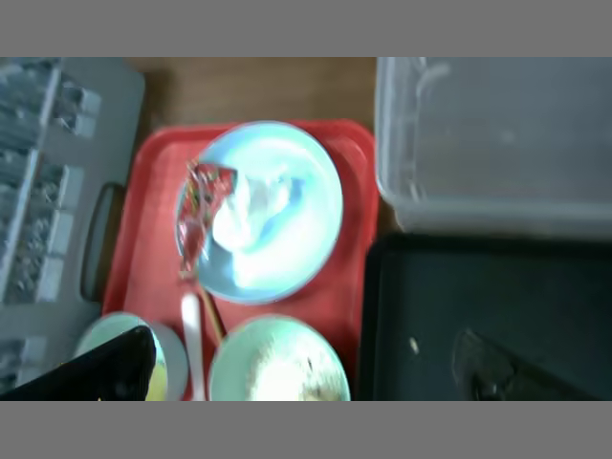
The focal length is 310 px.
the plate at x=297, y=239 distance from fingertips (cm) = 21.7
